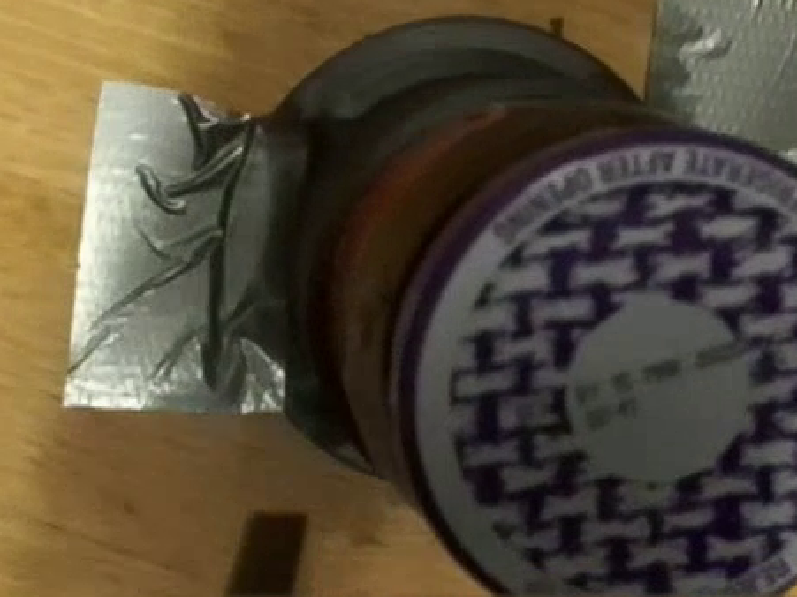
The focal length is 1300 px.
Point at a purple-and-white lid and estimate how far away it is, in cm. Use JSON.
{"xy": [645, 355], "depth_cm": 15.7}
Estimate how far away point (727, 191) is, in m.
0.15
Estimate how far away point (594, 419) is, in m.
0.16
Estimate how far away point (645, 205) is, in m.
0.15
